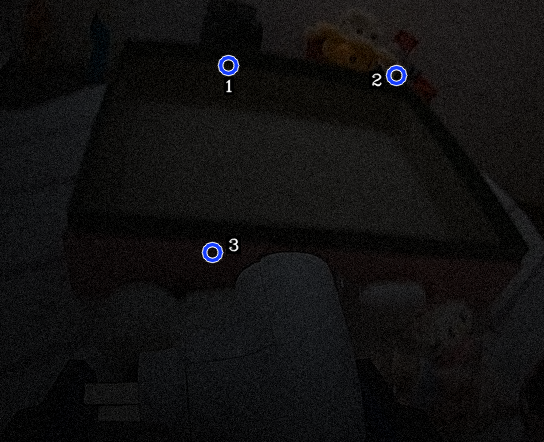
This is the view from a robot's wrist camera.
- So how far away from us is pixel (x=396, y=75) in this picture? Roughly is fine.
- About 44 in.
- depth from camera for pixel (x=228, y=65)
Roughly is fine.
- About 15 in.
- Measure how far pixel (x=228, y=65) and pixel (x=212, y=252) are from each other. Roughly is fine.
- About 9 in.
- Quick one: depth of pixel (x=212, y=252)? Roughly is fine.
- About 8 in.
